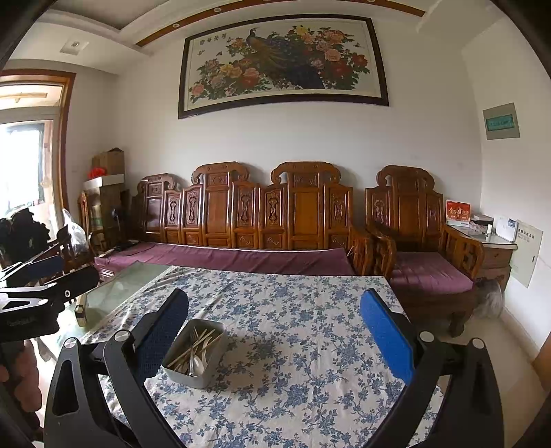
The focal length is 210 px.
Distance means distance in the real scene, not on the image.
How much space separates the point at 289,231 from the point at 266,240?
0.595ft

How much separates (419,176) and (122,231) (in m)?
2.596

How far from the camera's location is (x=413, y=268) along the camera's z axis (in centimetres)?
105.8

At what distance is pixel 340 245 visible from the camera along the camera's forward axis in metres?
1.486

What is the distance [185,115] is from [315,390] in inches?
80.47

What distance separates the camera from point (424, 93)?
1141mm

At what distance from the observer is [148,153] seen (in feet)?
5.711

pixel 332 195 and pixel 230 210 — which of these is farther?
pixel 230 210

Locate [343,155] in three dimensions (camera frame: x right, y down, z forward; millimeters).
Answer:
(516, -574, 1451)

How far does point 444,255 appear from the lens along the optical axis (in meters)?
1.218

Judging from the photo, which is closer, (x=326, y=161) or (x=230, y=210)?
(x=326, y=161)

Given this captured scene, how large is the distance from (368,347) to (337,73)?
1753 millimetres

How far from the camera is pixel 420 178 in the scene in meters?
1.316

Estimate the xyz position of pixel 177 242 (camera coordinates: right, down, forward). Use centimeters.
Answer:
(-85.3, 8.3, 173.6)

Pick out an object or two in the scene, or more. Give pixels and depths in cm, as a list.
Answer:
- tin (195, 352): 46.5 cm

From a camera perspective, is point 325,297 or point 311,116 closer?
point 325,297

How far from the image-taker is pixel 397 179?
1361 millimetres

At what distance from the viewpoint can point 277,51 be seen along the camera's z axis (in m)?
1.274
